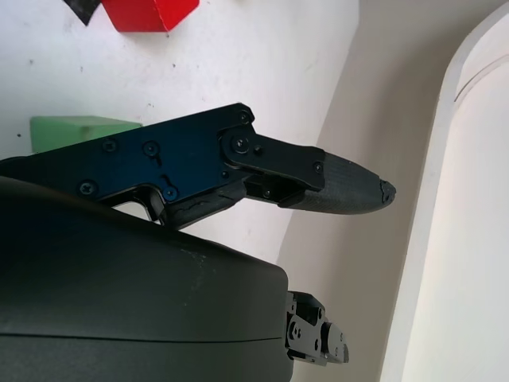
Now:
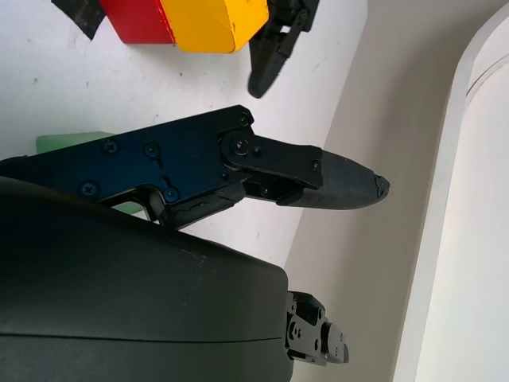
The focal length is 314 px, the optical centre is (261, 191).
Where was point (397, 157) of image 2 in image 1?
[387, 158]
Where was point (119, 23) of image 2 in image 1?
[114, 11]
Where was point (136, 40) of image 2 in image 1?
[130, 28]
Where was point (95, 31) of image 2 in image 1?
[90, 17]
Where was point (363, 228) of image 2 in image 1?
[354, 227]
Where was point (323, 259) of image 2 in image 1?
[314, 257]
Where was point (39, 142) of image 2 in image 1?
[33, 123]
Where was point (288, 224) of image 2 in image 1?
[279, 223]
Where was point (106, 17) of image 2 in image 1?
[101, 4]
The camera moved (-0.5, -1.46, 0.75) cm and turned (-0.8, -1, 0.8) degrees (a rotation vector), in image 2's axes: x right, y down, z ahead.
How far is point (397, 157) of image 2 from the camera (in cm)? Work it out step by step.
Same point in image 1: (387, 158)
Lens distortion: small
Without the rotation = (387, 158) rotated by (0.8, 1, -0.8) degrees = (393, 151)
Parallax in y = 151 - 157 = -6 px, too small to triangulate
Depth by eye ≈ 77.9 cm
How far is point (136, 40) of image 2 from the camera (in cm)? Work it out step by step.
Same point in image 1: (130, 28)
Lens distortion: small
Without the rotation = (130, 28) rotated by (0.8, 1, -0.8) degrees = (133, 25)
Parallax in y = 25 - 40 = -15 px
Pixels from centre = 25 - 191 = -166 px
Depth = (focal length · move down - pixels from centre · move ahead) / parallax = (314 · (-1.46) - (-166) · 0.75) / (-15) = (-458.44 - (-124.5)) / (-15) = -333.94 / (-15) = 22.3 cm
